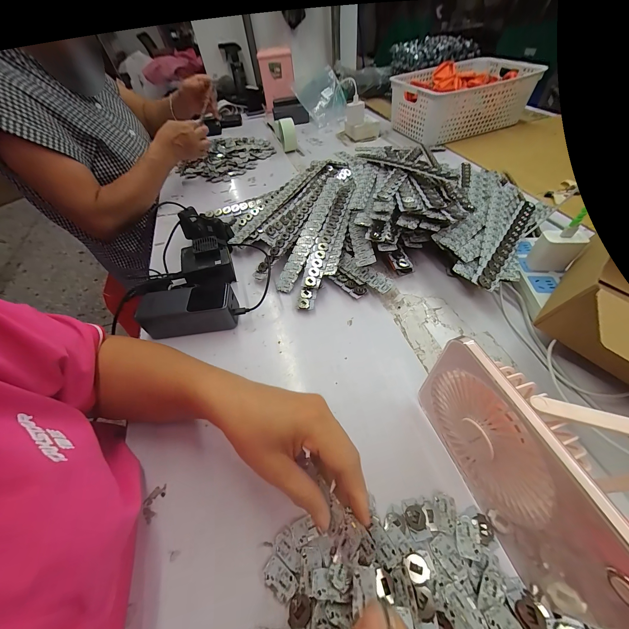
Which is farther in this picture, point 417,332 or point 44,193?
point 44,193

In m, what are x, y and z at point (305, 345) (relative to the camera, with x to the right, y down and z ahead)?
(-0.013, 0.043, 0.372)

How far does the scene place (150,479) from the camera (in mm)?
281

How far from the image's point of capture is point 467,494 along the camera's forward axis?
254 mm

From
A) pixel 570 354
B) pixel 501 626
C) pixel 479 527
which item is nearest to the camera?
pixel 501 626

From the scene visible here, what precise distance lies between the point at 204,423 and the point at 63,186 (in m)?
0.586

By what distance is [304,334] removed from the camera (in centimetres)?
38.2

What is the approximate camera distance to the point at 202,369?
0.259 metres

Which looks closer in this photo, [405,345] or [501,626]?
[501,626]

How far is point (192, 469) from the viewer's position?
28.1 cm

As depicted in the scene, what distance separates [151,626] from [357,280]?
0.422 m

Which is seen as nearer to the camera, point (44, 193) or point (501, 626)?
point (501, 626)

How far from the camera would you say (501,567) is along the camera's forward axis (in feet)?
0.715

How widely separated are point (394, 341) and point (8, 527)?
0.362m

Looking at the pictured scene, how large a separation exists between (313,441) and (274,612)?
15.0cm

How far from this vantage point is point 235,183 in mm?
731

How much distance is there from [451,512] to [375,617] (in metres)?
0.124

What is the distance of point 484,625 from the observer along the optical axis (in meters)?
0.191

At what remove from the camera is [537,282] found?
378 millimetres

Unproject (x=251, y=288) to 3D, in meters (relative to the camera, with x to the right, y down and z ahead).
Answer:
(-0.109, -0.045, 0.459)

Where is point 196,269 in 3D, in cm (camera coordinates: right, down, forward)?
(-19.2, -7.2, 42.9)

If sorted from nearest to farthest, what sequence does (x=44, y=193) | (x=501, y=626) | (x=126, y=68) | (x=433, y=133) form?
(x=501, y=626) → (x=44, y=193) → (x=433, y=133) → (x=126, y=68)

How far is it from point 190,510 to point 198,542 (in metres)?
0.029
